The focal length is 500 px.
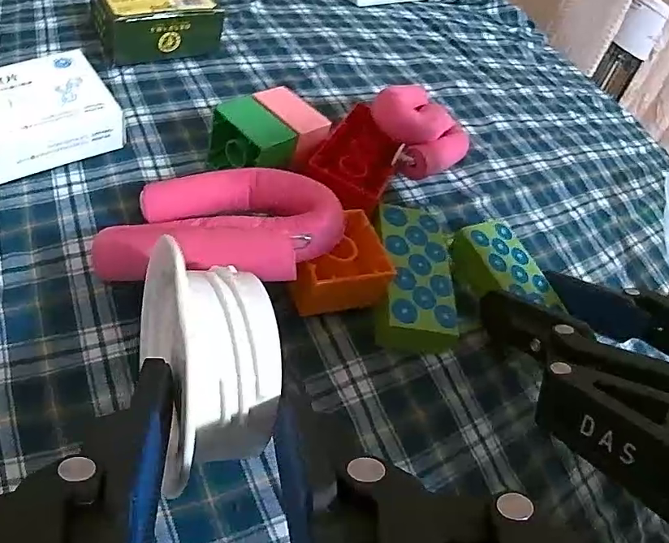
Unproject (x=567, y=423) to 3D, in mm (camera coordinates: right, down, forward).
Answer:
(66, 41, 123)

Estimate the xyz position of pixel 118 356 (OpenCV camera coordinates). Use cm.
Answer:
(-6.7, 2.8, 14.6)

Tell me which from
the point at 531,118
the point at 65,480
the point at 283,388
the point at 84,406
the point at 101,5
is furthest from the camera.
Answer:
the point at 531,118

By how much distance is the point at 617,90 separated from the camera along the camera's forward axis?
2.251 feet

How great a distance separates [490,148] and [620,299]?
0.139 m

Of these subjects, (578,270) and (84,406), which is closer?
(84,406)

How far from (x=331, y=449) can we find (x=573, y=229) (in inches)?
9.34

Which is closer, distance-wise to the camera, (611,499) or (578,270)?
(611,499)

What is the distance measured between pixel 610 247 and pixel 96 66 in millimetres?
316

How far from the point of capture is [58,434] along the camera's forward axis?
4.87 inches

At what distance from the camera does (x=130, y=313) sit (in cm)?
15.6

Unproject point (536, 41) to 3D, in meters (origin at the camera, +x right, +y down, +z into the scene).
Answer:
(0.235, -0.241, 0.479)

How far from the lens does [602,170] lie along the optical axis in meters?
0.330

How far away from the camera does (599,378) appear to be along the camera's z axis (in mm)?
126

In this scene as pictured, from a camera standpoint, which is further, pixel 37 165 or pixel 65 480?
pixel 37 165

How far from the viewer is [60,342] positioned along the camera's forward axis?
141mm

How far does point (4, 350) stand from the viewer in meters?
0.132

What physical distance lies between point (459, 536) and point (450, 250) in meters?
0.154

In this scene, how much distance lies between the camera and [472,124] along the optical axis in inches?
11.97

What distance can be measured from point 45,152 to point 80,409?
0.361ft

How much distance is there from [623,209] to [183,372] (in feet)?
1.054

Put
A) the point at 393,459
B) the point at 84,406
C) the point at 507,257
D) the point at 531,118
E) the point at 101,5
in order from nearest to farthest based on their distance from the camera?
the point at 84,406 < the point at 393,459 < the point at 507,257 < the point at 101,5 < the point at 531,118

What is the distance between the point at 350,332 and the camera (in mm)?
181
